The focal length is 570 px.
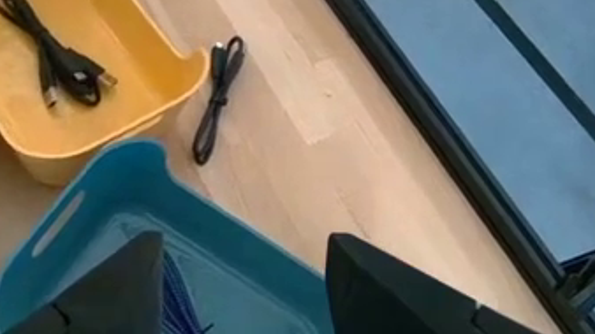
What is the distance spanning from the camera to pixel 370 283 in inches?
3.55

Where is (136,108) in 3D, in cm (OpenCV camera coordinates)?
(-12.5, -4.6, 42.9)

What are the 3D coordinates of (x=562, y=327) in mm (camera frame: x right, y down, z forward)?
(193, 120, 466)

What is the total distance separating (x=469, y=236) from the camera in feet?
1.57

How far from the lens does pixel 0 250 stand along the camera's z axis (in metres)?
0.35

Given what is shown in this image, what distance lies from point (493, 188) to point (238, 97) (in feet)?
0.71

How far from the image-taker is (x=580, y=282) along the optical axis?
0.46 m

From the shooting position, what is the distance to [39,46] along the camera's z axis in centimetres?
41.3

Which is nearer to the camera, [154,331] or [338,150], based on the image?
[154,331]

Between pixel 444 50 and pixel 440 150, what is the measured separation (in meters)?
1.37

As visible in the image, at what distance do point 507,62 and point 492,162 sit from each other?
373 mm

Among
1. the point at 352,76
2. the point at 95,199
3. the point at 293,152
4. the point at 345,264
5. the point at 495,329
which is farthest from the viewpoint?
the point at 352,76

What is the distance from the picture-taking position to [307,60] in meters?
0.50

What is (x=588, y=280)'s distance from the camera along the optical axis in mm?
462

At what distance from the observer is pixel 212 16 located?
1.613 ft

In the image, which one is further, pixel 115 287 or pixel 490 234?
pixel 490 234

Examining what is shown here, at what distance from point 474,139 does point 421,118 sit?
1.23 metres
